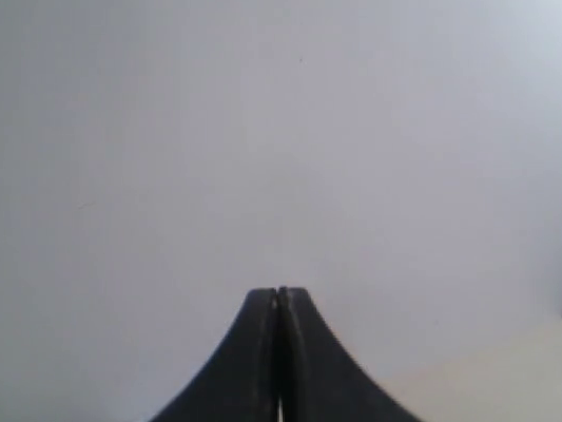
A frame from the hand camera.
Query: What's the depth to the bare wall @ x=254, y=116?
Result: 671mm or so.
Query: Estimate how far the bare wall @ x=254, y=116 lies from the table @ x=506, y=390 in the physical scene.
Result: That's roughly 587mm.
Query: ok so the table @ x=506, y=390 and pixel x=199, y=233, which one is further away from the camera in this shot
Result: The table @ x=506, y=390 is deeper.
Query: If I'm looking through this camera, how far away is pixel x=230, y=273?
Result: Around 709mm.
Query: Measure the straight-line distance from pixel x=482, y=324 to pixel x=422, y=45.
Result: Just about 528mm.
